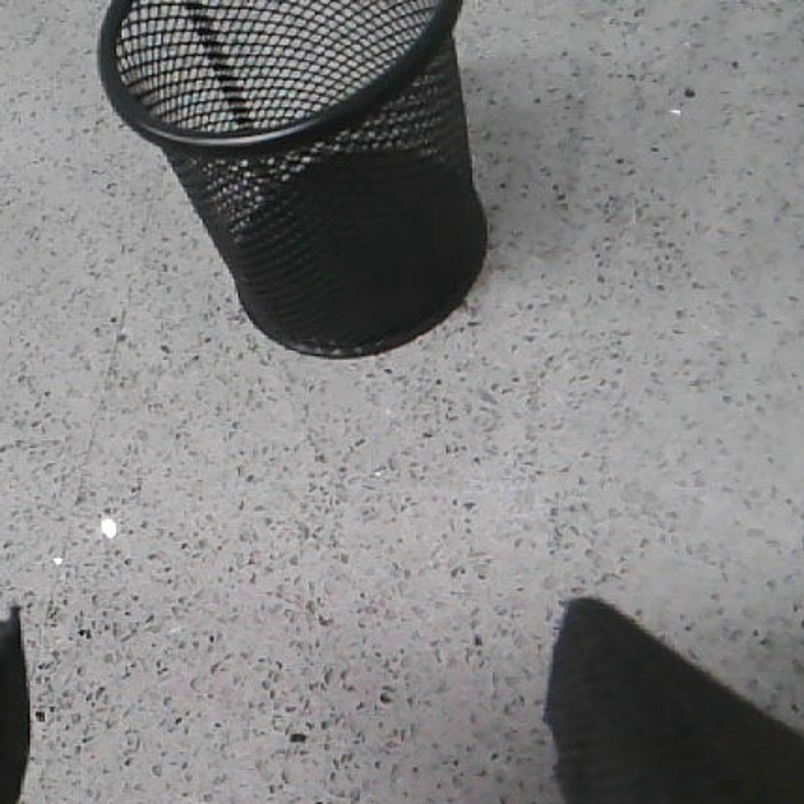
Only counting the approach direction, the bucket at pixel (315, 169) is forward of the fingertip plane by 12 centimetres.
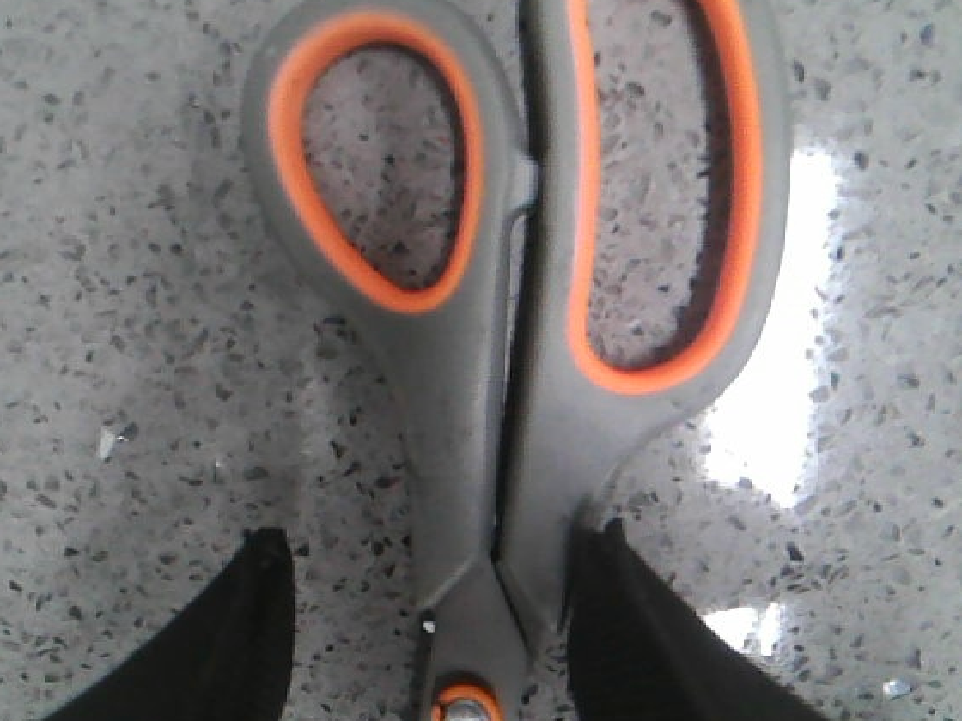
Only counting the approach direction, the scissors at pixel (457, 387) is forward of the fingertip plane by 2 centimetres.
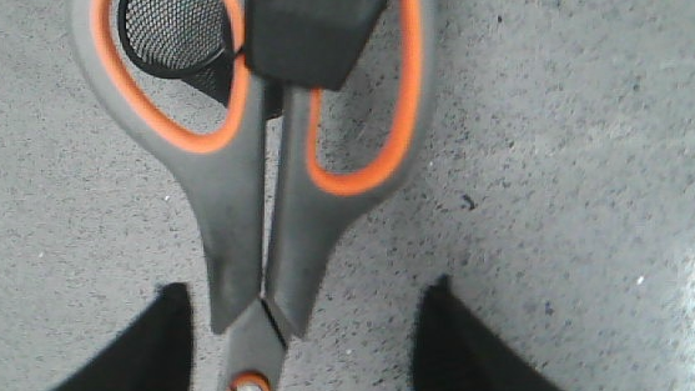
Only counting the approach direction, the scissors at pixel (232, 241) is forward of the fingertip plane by 2 centimetres.
